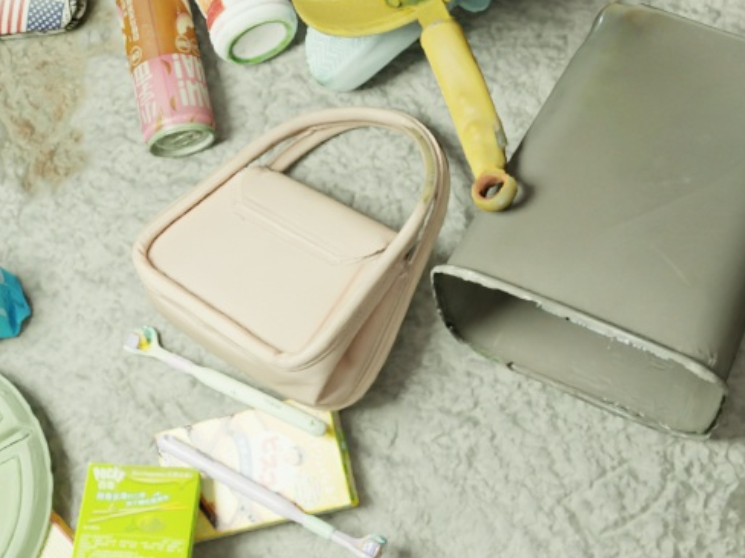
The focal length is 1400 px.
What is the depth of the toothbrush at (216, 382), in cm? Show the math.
Edge pixels: (128, 334), (327, 424)
Actual size across the view ≈ 16.3 cm
Size in the image = sqrt((327 - 128)^2 + (424 - 334)^2) = 218 px
Distance from the camera = focal length * actual size / size in the image = 1400 * 16.3 / 218 = 104.7 cm
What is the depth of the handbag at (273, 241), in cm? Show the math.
Edge pixels: (397, 110), (261, 387)
Actual size across the view ≈ 22.7 cm
Size in the image = sqrt((397 - 261)^2 + (387 - 110)^2) = 309 px
Distance from the camera = focal length * actual size / size in the image = 1400 * 22.7 / 309 = 102.8 cm
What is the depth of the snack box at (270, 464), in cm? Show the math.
Edge pixels: (196, 520), (355, 482)
Actual size across the view ≈ 12.3 cm
Size in the image = sqrt((355 - 196)^2 + (520 - 482)^2) = 163 px
Distance from the camera = focal length * actual size / size in the image = 1400 * 12.3 / 163 = 105.6 cm
